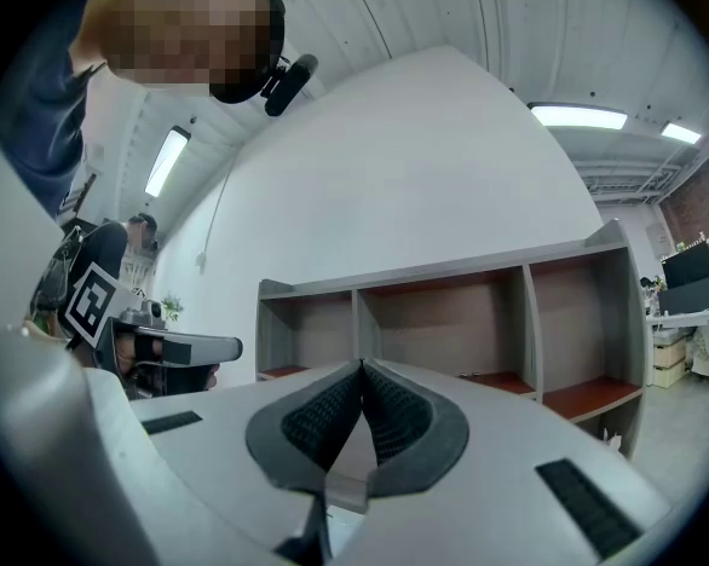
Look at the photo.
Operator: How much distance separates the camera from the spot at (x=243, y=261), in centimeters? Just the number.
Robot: 82.2
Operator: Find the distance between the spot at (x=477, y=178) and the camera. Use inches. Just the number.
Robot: 15.7
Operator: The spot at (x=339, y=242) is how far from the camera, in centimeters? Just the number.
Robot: 57.1
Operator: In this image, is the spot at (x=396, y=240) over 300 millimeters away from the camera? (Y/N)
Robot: Y
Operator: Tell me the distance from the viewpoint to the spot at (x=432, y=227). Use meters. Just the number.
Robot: 0.440
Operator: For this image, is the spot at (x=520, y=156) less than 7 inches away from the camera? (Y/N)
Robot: N
